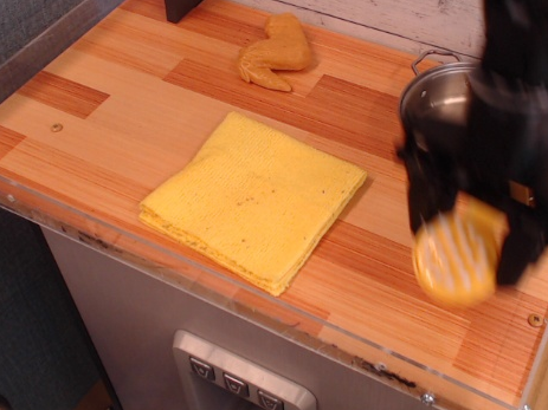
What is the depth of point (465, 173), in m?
0.34
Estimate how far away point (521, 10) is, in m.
0.27
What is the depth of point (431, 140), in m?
0.34
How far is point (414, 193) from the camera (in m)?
0.35
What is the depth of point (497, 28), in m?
0.28
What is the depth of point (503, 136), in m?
0.30
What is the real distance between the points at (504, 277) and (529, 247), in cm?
2.8
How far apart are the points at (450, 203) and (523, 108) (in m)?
0.10
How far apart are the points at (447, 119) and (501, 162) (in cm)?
4.2
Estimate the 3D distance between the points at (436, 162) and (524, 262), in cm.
6.1
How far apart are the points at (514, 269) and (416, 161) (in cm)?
6.7
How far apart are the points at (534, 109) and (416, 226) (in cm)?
10.6
